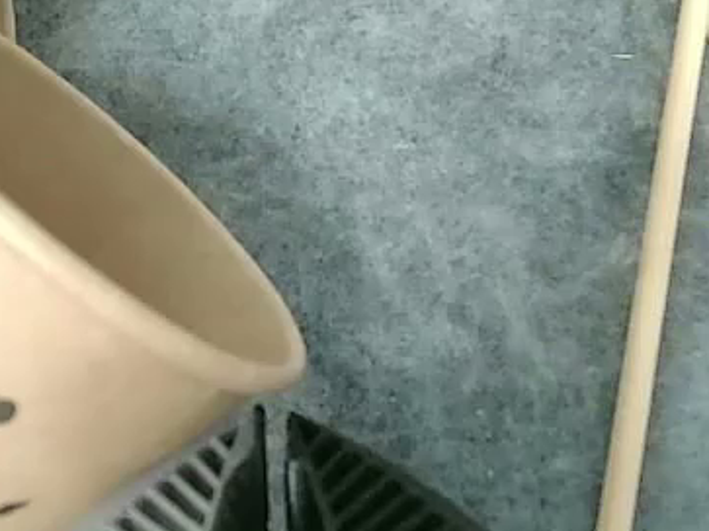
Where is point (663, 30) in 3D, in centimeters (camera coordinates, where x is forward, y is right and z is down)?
(18.8, 6.5, -5.0)

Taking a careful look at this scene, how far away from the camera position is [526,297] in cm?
16.9

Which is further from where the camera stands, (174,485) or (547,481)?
(547,481)

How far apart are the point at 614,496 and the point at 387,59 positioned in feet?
0.323

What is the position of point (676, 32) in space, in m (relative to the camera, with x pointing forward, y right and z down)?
(0.187, 0.068, -0.049)

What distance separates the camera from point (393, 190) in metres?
0.177

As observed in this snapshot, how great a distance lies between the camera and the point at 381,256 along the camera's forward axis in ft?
0.566

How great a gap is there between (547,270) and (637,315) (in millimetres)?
19

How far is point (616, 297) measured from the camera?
16.8cm

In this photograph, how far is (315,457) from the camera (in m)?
0.120

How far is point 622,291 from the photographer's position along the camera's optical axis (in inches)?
6.64

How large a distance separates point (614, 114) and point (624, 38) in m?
0.018

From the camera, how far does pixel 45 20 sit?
0.192 meters

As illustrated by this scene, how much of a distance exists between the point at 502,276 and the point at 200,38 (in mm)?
82

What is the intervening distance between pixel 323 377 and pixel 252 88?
6.3cm

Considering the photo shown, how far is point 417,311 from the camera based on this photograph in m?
0.169

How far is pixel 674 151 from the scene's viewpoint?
0.582ft

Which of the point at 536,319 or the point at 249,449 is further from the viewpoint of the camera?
the point at 536,319

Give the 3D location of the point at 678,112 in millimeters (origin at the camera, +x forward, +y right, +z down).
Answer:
(180, 66, -31)

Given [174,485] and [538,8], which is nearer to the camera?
[174,485]

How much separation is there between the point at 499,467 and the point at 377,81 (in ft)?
0.271
